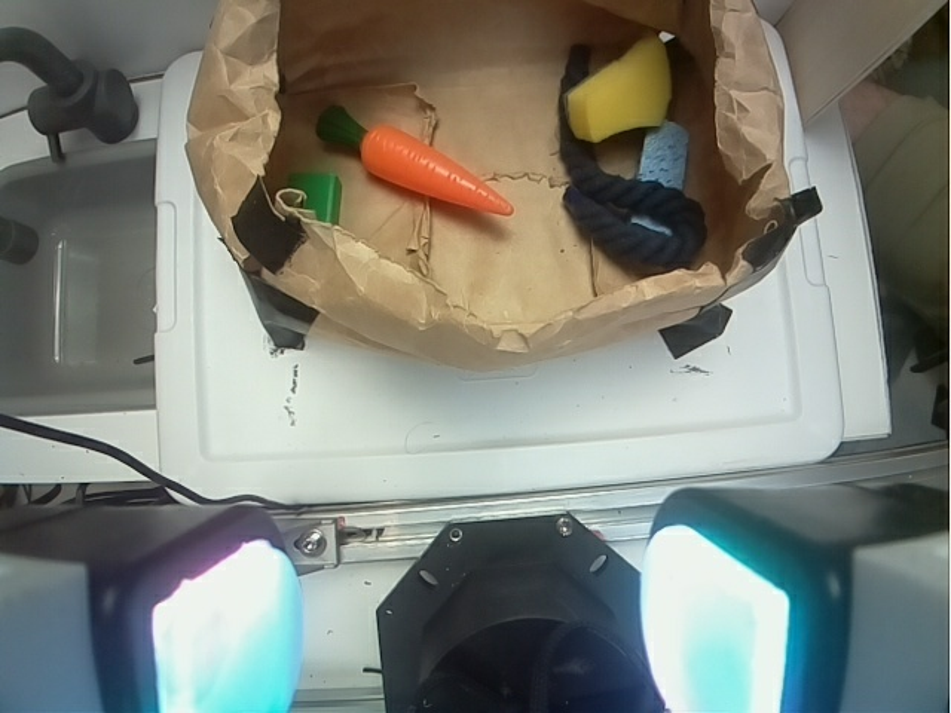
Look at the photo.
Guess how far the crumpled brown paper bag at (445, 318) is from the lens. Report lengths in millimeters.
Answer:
171
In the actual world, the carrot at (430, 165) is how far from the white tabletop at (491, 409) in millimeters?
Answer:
145
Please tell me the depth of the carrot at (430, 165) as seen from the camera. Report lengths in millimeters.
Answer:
275
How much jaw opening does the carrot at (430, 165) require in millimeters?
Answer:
28
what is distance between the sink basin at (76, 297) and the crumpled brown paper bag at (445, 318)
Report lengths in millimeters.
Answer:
307
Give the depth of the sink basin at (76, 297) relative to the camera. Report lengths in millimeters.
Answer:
328
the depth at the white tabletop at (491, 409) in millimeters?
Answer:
293
